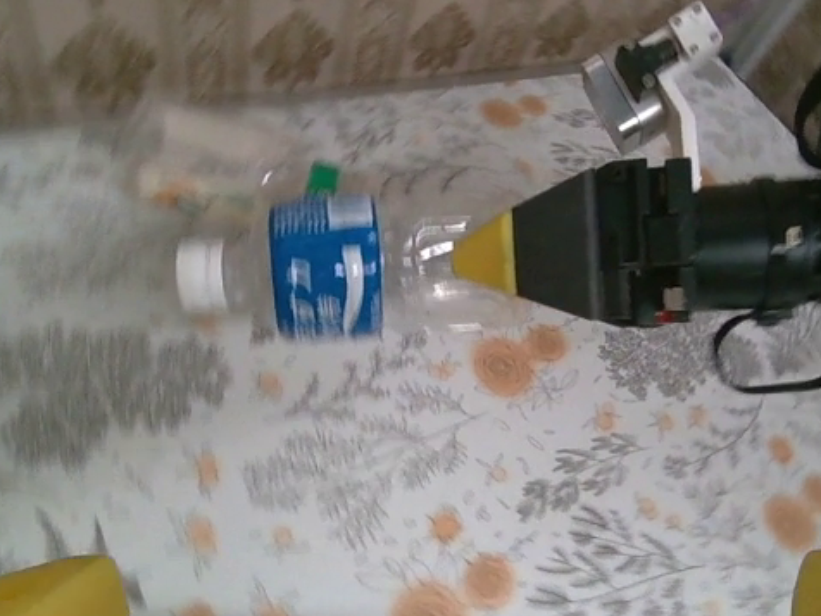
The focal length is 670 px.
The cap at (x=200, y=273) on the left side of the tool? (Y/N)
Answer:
Y
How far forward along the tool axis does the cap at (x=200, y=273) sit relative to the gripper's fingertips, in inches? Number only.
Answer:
8.2
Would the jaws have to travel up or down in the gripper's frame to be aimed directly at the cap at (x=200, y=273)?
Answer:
down
